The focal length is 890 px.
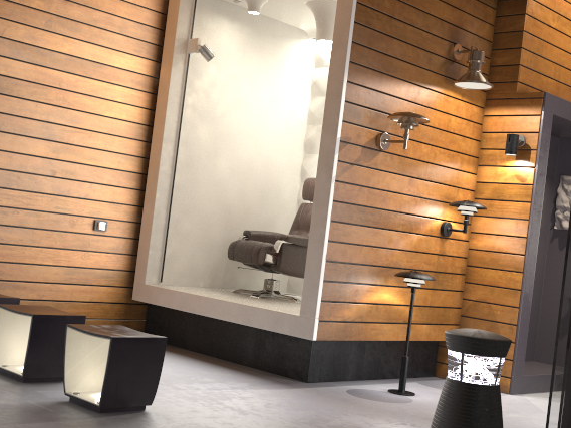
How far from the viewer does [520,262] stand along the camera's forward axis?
6.79 m

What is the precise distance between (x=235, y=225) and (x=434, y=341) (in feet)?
6.55

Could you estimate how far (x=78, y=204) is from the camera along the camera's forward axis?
688 cm

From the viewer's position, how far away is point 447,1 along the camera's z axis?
668 centimetres

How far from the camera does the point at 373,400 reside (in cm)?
574

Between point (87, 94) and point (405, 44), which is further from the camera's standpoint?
point (87, 94)

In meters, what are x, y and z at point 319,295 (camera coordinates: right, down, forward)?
(0.23, 0.54, 5.88)

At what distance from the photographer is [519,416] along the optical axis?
5816 mm

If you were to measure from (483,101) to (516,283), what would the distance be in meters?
1.47

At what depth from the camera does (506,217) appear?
22.7 feet

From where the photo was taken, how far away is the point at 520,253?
22.3 feet

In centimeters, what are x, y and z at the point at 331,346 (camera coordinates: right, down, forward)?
(32, 93, 627)

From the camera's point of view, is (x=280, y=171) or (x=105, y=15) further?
(x=280, y=171)

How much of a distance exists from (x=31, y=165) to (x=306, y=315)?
7.75 ft

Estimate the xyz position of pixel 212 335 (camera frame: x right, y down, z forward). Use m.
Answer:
(-0.56, 0.94, 6.83)

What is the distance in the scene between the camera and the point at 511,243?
6.86 meters

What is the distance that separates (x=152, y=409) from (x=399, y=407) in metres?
1.73

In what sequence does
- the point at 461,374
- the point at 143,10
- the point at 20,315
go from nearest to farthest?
the point at 461,374 < the point at 20,315 < the point at 143,10

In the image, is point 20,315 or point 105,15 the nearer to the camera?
point 20,315

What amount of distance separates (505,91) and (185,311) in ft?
9.96

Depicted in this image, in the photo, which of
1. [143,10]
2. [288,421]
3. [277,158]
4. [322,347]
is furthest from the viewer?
[277,158]

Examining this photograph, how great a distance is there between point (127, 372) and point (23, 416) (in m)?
0.55

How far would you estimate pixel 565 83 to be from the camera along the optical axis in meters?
7.52
